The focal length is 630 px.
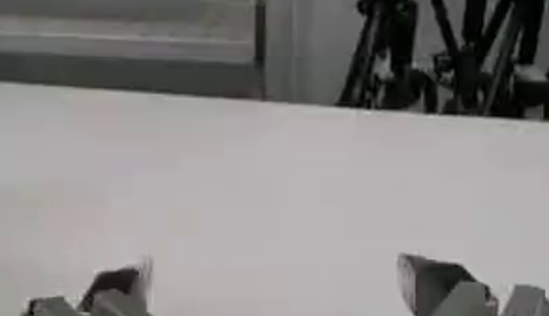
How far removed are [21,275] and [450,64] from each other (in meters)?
1.012

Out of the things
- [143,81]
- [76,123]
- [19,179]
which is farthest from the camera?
[143,81]

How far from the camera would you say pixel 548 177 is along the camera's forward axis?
0.518 m

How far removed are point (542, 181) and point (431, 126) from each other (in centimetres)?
13.4

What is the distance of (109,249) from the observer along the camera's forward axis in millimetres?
410

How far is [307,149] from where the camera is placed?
562 mm

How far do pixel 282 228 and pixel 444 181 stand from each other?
152 mm

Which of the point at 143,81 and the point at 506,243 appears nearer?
the point at 506,243

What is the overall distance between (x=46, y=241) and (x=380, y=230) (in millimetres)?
228

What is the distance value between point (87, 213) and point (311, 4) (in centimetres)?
118.6

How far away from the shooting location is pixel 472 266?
40.0 centimetres

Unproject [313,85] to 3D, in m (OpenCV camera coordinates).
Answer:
(0.099, -0.187, 1.610)

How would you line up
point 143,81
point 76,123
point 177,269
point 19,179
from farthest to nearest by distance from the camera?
point 143,81 > point 76,123 > point 19,179 > point 177,269

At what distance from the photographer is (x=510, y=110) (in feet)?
4.083

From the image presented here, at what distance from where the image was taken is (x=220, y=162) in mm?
533

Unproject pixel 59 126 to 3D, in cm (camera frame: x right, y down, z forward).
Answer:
(-20.8, -3.0, 59.9)

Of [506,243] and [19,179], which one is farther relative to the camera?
[19,179]

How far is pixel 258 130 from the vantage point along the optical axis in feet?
1.959

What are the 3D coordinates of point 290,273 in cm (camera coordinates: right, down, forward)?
(1.0, 7.2, 39.0)

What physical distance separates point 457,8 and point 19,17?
37.22 inches

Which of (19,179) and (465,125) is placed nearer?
(19,179)

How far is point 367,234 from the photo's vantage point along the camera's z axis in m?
0.431

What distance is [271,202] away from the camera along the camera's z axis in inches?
18.56
